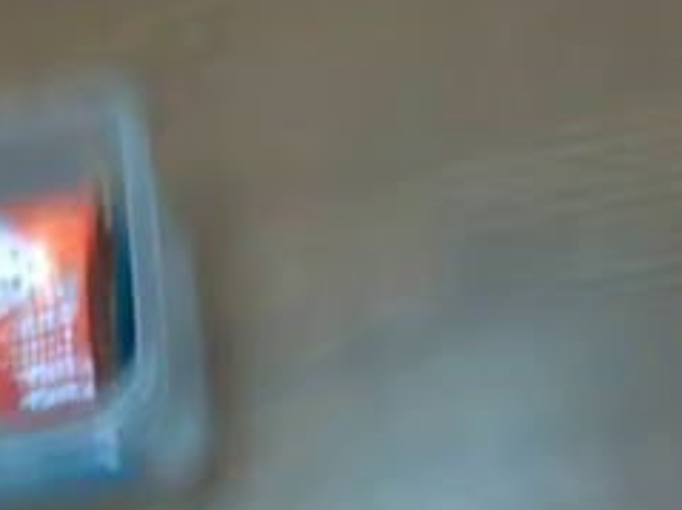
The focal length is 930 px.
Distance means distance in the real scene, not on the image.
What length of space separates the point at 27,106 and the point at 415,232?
21.6cm

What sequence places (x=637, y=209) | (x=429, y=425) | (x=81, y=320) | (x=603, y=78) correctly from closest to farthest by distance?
1. (x=81, y=320)
2. (x=429, y=425)
3. (x=637, y=209)
4. (x=603, y=78)

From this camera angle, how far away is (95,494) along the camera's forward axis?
0.372 meters

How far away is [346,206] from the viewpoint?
1.353 feet

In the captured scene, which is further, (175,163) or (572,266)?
(175,163)

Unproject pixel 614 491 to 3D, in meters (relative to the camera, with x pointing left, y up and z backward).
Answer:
(-0.098, -0.085, -0.343)

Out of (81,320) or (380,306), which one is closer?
(81,320)

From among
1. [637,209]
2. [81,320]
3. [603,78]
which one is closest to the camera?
[81,320]

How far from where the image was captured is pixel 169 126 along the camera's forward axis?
0.448 metres

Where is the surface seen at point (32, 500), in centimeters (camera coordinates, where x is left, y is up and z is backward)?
(12.8, -10.2, -37.4)

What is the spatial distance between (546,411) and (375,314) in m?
0.078

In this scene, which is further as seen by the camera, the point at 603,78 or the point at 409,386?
the point at 603,78

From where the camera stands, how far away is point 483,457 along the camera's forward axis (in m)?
0.355

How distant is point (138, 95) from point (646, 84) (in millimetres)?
238

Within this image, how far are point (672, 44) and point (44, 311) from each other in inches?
11.51

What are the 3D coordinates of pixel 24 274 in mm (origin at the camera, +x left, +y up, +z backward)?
(119, -8, -339)

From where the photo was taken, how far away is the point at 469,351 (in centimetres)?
37.4

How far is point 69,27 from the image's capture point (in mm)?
488

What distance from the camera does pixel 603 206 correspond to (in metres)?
0.393

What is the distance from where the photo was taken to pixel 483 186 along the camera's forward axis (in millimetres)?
406

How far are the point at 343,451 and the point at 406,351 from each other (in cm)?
4.8

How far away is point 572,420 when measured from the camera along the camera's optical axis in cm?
35.6

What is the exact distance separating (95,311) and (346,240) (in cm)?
11.7
